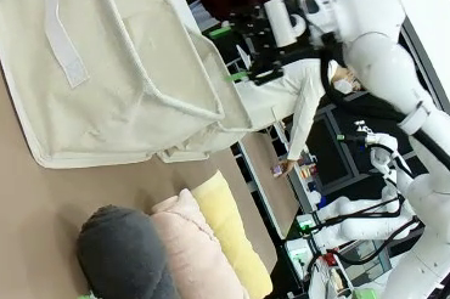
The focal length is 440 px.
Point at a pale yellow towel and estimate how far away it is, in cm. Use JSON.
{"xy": [214, 198], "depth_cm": 69.1}
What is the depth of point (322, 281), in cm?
250.8
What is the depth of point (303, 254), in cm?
213.8
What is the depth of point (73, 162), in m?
0.45
